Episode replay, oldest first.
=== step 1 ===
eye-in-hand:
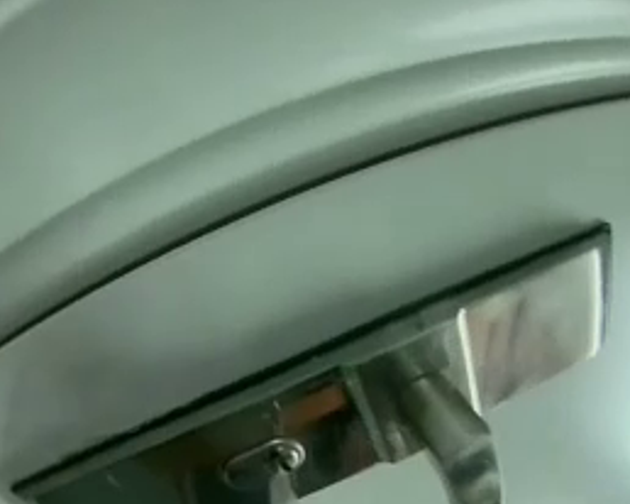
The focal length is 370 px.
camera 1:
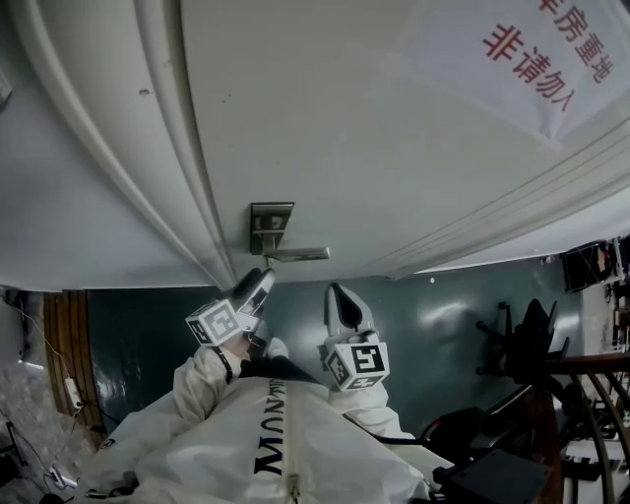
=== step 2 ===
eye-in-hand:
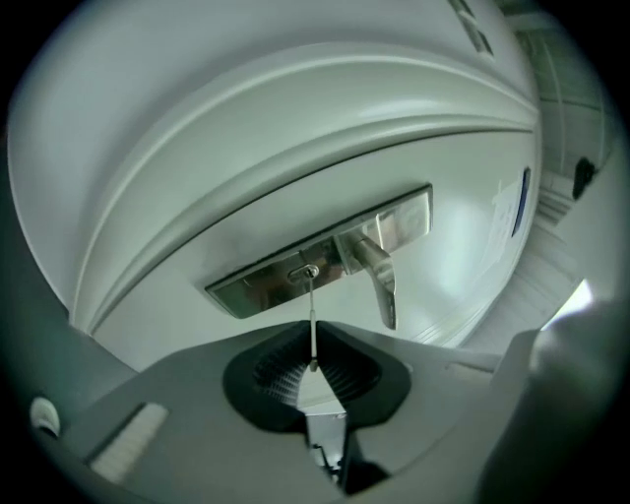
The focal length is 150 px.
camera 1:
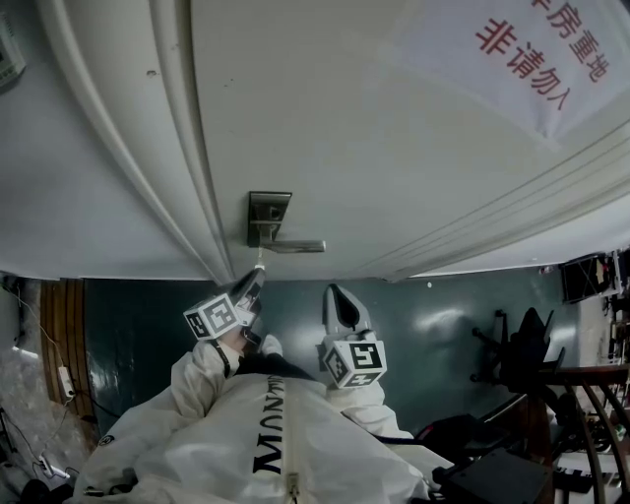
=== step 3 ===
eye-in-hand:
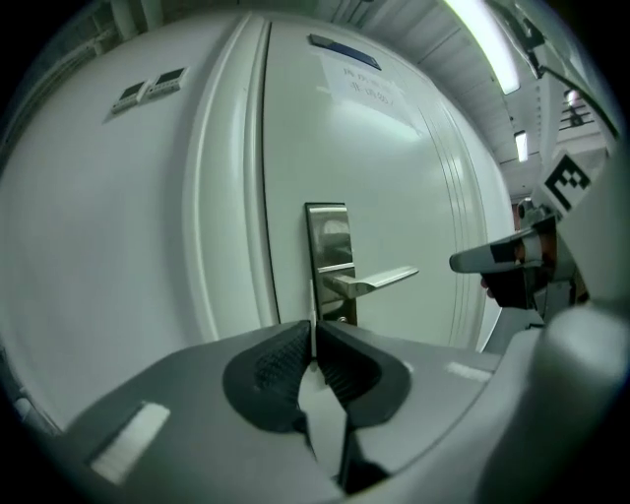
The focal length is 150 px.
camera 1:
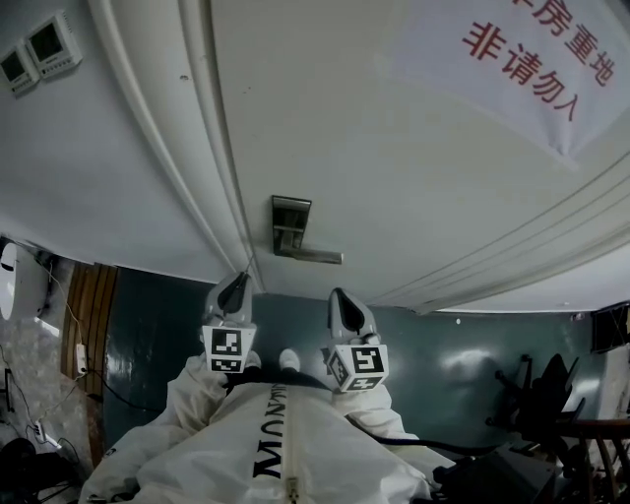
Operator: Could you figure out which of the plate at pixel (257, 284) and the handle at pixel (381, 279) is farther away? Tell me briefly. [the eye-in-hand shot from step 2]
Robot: I'd go with the plate.
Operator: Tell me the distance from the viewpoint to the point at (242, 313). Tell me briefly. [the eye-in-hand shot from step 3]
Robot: About 0.179 meters.
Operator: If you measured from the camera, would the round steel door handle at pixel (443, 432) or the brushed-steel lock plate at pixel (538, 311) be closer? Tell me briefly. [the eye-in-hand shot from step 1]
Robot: The round steel door handle is nearer the lens.
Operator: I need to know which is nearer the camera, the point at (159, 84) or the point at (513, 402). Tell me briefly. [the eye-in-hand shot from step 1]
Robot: That would be the point at (159, 84).
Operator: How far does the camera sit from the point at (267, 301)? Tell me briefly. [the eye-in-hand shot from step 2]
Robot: Around 0.178 meters.
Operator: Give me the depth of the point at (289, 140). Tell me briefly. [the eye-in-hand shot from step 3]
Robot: It's about 0.208 meters away.
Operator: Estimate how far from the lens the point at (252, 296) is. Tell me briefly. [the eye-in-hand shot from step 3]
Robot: Roughly 0.189 meters.
